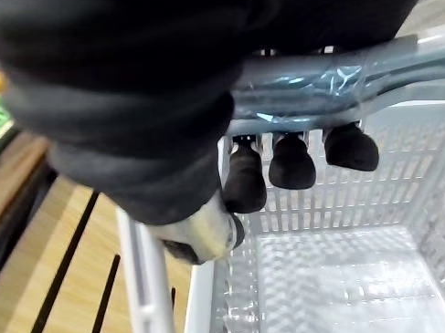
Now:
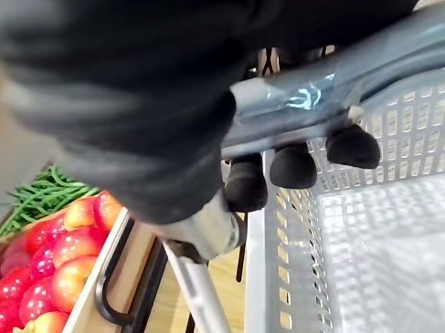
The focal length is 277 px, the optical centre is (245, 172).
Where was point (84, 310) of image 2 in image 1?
out of view
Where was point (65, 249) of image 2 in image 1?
out of view
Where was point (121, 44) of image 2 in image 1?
on the gripper
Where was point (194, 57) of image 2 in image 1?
on the gripper
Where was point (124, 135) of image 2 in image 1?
on the gripper
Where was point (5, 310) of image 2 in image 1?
out of view
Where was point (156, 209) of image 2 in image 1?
on the gripper
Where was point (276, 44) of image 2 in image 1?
on the gripper
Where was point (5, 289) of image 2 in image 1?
out of view
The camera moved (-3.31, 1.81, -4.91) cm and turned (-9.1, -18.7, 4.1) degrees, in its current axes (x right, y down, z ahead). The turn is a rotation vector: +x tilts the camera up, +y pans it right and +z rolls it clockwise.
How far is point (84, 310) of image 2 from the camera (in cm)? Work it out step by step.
Match in image 1: out of view, so can't triangulate
Estimated depth ~ 29.0 cm
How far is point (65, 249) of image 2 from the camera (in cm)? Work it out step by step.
Match in image 1: out of view, so can't triangulate
Estimated depth ~ 32.9 cm
